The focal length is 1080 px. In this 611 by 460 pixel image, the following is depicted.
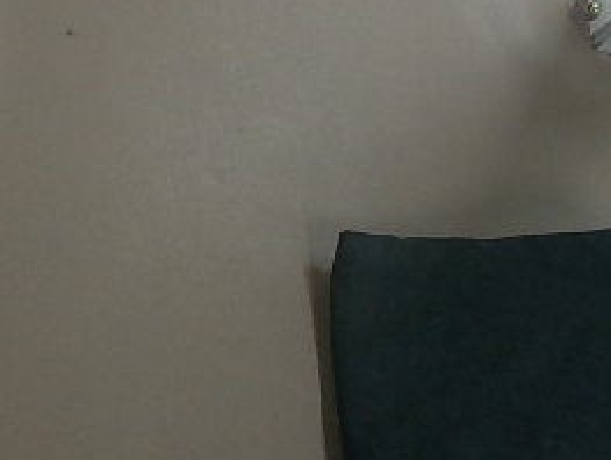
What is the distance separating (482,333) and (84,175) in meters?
0.162

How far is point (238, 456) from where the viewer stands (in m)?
0.350

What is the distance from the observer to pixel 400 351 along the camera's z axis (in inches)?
15.56

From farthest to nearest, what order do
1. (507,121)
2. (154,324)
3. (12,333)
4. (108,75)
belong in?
(507,121) > (108,75) > (154,324) > (12,333)

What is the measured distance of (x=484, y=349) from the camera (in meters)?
0.414

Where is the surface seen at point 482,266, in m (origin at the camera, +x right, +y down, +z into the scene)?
(0.069, 0.014, 0.424)

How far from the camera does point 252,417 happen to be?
0.358 metres

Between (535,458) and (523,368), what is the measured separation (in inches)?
1.35

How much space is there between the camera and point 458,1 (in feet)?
1.606

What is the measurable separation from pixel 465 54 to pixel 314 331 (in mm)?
162

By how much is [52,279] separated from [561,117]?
0.257 meters

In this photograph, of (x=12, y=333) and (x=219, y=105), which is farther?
(x=219, y=105)

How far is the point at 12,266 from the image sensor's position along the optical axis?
33.7 cm

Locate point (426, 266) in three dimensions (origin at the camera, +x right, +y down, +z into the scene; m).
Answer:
(0.046, 0.014, 0.413)

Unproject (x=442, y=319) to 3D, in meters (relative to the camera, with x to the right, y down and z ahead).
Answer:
(0.051, 0.033, 0.409)

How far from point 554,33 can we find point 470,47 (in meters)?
0.056

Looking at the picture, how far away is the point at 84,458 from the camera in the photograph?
0.325m

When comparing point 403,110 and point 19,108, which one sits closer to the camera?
point 19,108

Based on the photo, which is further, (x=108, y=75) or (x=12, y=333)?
(x=108, y=75)

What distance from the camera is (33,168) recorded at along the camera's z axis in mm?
353

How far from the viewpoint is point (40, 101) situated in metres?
0.364

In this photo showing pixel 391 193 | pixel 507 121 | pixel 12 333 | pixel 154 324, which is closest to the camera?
pixel 12 333

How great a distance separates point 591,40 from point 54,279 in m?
0.302
